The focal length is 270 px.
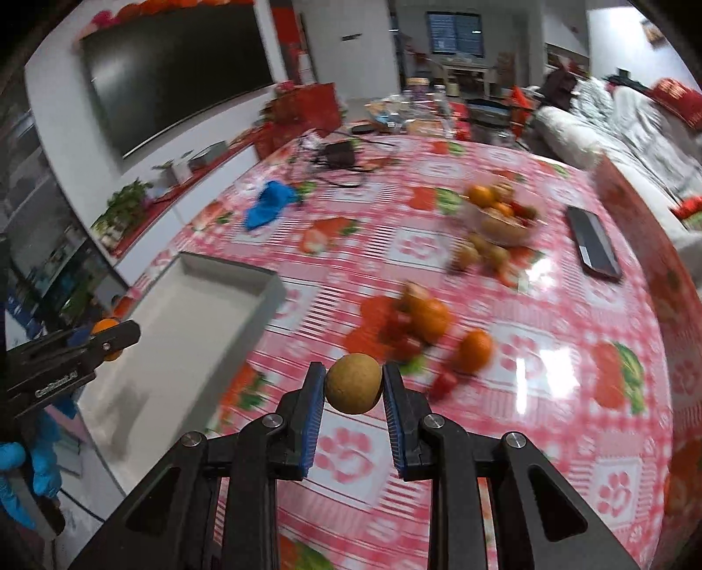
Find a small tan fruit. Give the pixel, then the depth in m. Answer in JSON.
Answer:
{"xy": [353, 384], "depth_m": 0.101}

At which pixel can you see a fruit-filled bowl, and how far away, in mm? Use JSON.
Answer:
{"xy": [505, 219], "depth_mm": 266}

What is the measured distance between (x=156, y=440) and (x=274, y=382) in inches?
5.97

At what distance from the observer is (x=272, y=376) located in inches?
9.15

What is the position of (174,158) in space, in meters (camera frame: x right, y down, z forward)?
(-1.344, -1.056, 1.495)

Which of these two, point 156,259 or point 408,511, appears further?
point 156,259

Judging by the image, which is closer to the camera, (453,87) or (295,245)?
(295,245)

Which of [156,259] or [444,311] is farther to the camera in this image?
[156,259]

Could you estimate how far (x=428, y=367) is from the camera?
217 mm

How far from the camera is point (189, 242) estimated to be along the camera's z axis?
39.3 centimetres

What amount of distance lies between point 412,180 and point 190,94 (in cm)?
209.6

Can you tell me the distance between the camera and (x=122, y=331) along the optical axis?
0.491 ft

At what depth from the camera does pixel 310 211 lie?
0.40m

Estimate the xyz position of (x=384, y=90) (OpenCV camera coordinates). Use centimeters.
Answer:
(50.1, -341.3, 343.8)

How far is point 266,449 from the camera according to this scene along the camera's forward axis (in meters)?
0.06

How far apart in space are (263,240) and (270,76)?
2862 mm

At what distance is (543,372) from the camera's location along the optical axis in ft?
0.63

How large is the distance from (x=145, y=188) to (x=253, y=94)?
5.130 ft

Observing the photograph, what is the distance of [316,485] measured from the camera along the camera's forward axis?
0.548 feet
